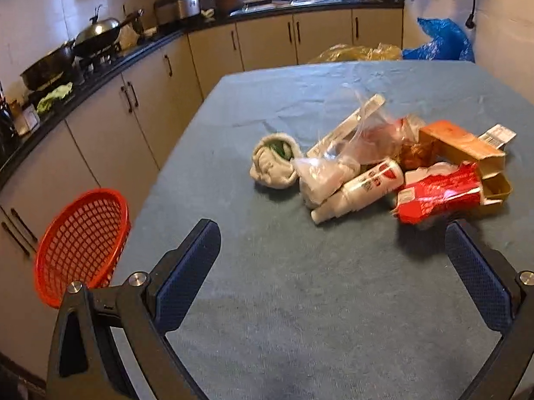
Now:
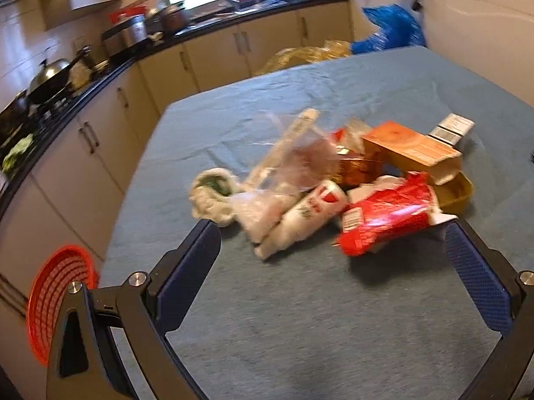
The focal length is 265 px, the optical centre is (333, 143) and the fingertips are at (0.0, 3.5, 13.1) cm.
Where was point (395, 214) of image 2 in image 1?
[451, 192]
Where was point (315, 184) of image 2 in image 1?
[378, 160]
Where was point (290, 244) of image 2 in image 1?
[345, 212]
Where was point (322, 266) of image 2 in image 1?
[372, 236]
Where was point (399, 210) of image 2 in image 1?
[451, 192]
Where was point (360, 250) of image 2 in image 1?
[418, 219]
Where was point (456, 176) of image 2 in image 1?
[498, 175]
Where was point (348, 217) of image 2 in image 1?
[402, 195]
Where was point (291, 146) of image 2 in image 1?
[359, 124]
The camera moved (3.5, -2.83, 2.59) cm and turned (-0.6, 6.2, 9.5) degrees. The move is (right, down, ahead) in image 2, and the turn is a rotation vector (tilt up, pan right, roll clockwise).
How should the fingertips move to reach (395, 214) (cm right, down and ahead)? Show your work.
Match in image 1: (451, 192)
Lens distortion: large, but it mostly cancels out here
Corrected for the turn = (451, 192) rotated by (0.6, -6.2, -9.5) degrees = (424, 170)
Shift in y = 170 - 214 = -44 px
Pixels from centre = 170 - 143 = 27 px
Depth = (focal length × move down - pixels from centre × move ahead) / shift = (265 × (-2.83) - 27 × 2.59) / (-44) = (-749.95 - 69.93) / (-44) = -819.88 / (-44) = 18.6 cm
Right of the camera ≈ 4.6 cm
Down from the camera ≈ 5.2 cm
Offset = (right, down, depth) - fingertips = (4.6, 5.2, 18.6) - (0.0, 3.5, 13.1) = (4.6, 1.7, 5.5) cm
Between the fingers? no
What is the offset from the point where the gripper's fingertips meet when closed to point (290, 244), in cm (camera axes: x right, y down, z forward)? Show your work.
Match in image 1: (345, 212)
Lens distortion: too large to triangulate
Estimated depth ≈ 23.0 cm
Right of the camera ≈ -3.9 cm
Down from the camera ≈ 9.3 cm
Offset = (right, down, depth) - fingertips = (-3.9, 9.3, 23.0) - (0.0, 3.5, 13.1) = (-3.9, 5.8, 9.9) cm
Between the fingers? no
